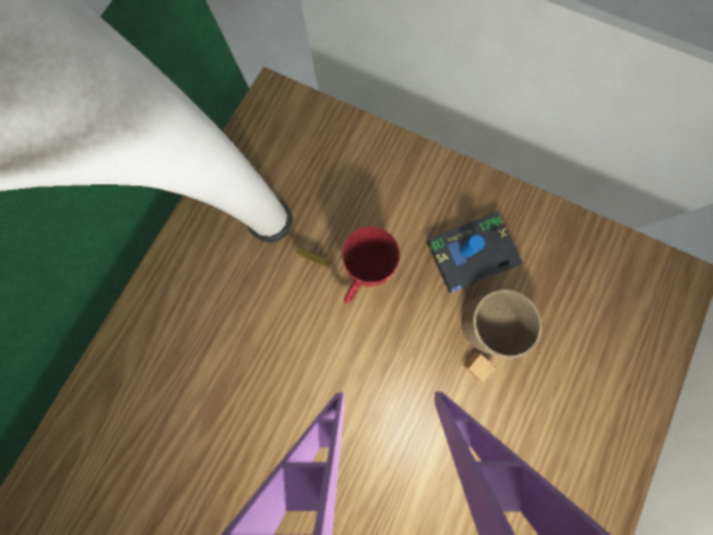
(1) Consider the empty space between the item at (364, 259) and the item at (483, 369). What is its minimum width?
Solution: 20.7 cm.
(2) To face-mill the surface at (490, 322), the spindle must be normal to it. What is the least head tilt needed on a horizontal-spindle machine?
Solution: 90°.
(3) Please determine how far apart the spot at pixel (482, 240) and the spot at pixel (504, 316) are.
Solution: 16.3 cm.
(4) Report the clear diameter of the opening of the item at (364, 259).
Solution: 9.0 cm.
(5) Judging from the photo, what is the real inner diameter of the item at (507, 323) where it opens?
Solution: 10.3 cm.
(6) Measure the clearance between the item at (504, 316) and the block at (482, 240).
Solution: 2.5 cm.
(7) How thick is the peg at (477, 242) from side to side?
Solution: 2.5 cm.
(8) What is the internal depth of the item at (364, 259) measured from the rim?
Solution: 10.8 cm.
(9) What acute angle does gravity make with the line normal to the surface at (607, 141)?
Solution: 90°.
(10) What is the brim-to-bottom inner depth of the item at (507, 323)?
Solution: 7.2 cm.
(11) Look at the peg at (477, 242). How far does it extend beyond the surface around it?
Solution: 5.9 cm.
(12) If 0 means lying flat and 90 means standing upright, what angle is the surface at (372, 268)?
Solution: 0°.
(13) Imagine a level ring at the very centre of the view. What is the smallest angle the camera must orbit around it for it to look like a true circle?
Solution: 10°.
